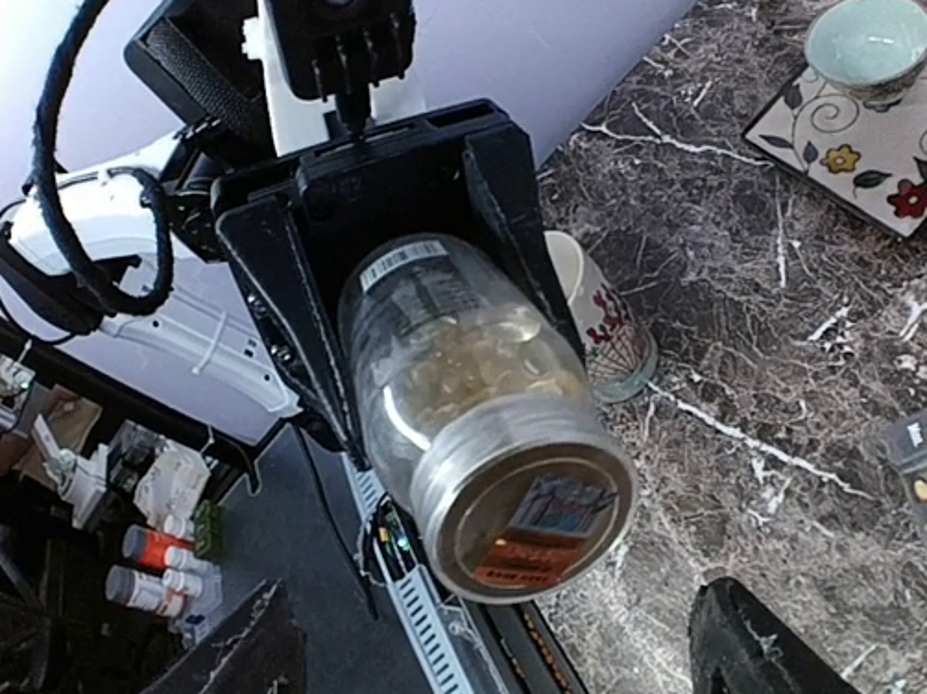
### Is the bottle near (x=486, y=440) located at a straight-line distance greater than 14 mm from the gripper's fingertips? Answer in JSON.
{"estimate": true}

### Is the distance from the gripper's pointing line to the lid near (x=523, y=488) at most 40 mm? Answer in JSON.
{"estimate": true}

